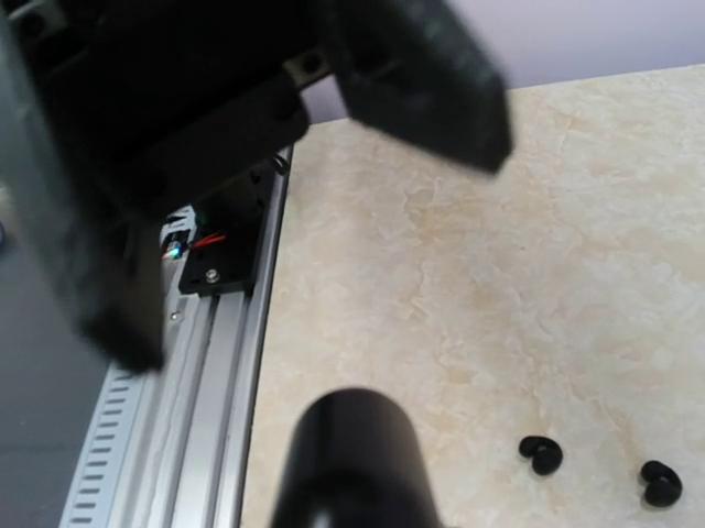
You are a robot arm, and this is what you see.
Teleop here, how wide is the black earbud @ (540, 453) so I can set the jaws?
1.0 in.
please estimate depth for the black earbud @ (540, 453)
11.8 in.
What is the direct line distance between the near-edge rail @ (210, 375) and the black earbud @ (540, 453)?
9.4 in.
